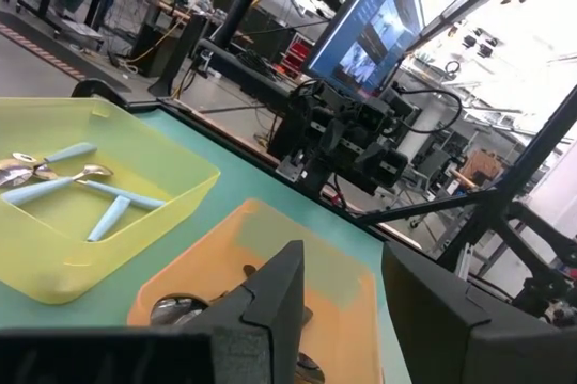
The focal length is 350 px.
If you read the photo like a line of Hebrew text, does the teal handle at <25, 193> come after or before the middle?
A. before B. after
Answer:
B
If the teal handle at <25, 193> were pushed directly toward the centre of the photo, which way would it move in the image, left or right?
A. right B. left
Answer:
A
